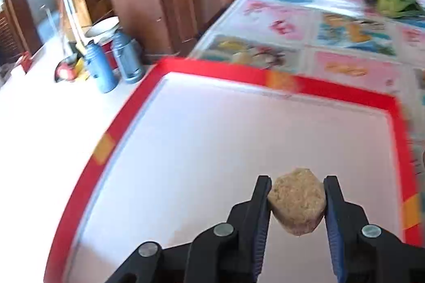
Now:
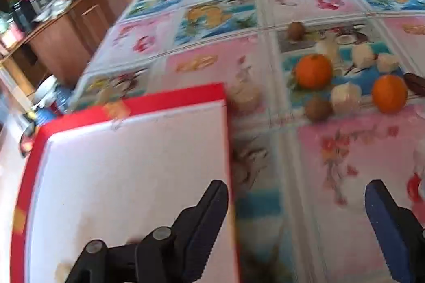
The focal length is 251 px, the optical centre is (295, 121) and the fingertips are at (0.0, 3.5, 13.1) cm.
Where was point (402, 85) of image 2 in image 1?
out of view
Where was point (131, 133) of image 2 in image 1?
[296, 108]
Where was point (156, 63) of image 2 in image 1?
[304, 52]
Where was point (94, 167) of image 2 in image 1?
[242, 125]
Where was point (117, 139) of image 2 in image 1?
[275, 108]
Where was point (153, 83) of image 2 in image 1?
[303, 69]
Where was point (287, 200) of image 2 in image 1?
out of view
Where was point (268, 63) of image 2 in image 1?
[410, 93]
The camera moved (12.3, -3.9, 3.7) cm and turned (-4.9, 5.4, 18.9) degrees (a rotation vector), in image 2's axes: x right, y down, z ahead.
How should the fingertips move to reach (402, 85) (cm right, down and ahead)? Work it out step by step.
Match in image 1: out of view, so can't triangulate
Estimated depth ≈ 19.3 cm
Right of the camera ≈ 8.9 cm
Down from the camera ≈ -3.0 cm
Offset = (right, down, depth) - fingertips = (8.9, -3.0, 19.3) - (0.0, 3.5, 13.1) = (8.9, -6.5, 6.2) cm
Would closing now pinch that exact spot? no
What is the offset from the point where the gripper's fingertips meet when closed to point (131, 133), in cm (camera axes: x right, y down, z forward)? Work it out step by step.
Match in image 1: (296, 108)
Lens distortion: too large to triangulate
Estimated depth ≈ 20.5 cm
Right of the camera ≈ -15.9 cm
Down from the camera ≈ 1.2 cm
Offset = (right, down, depth) - fingertips = (-15.9, 1.2, 20.5) - (0.0, 3.5, 13.1) = (-15.9, -2.3, 7.4) cm
Would closing now pinch that exact spot? no
